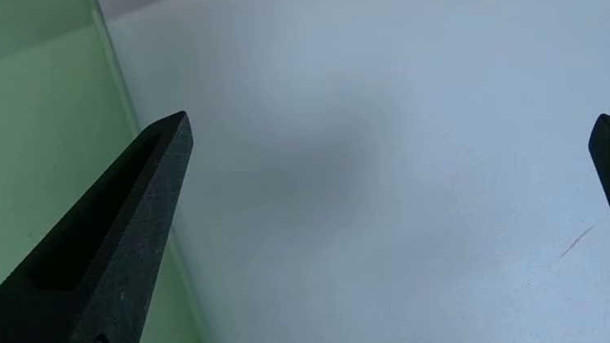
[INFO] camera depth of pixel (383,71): 28 cm.
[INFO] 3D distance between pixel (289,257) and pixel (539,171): 14 cm.
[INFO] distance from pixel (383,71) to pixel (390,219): 8 cm.
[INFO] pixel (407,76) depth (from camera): 28 cm.
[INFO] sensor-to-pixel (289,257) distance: 28 cm.
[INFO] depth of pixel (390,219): 28 cm.
